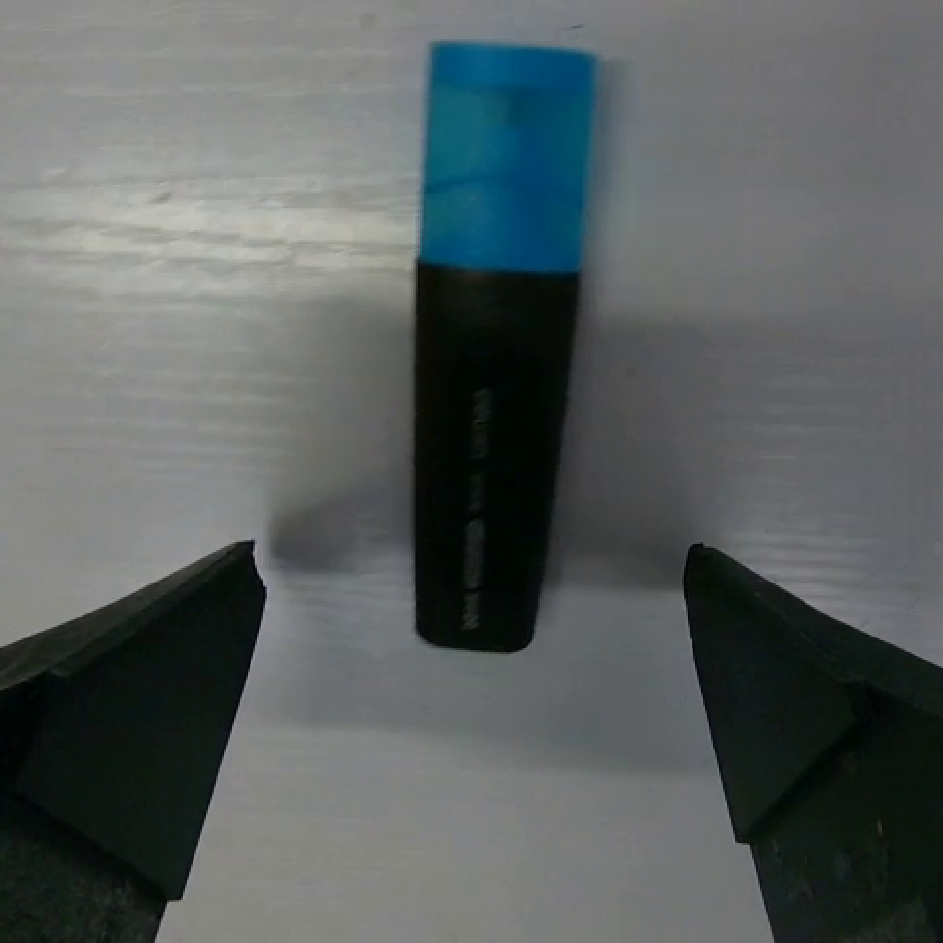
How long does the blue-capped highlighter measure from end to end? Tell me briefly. I'd put the blue-capped highlighter at 10.4 cm.
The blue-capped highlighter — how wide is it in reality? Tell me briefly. Best guess: 2.6 cm.
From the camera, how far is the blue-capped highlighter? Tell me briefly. About 11.5 cm.
